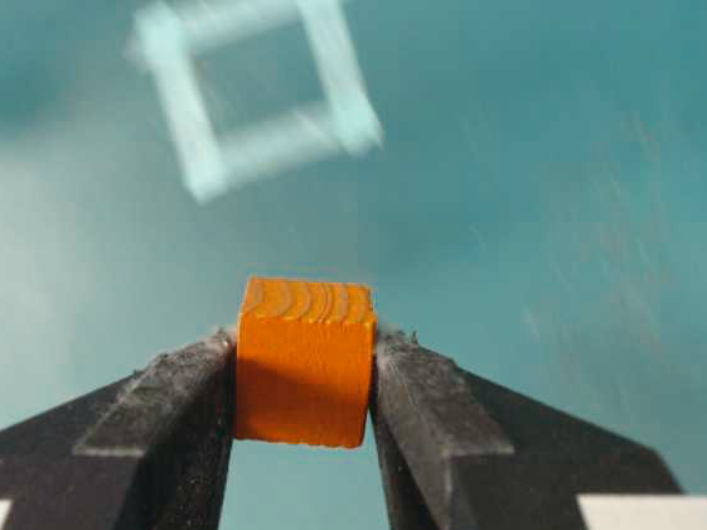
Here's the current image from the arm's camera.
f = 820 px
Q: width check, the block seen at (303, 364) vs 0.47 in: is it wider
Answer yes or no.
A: yes
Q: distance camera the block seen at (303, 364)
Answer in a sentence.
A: From the lens, the block seen at (303, 364) is about 0.134 m away.
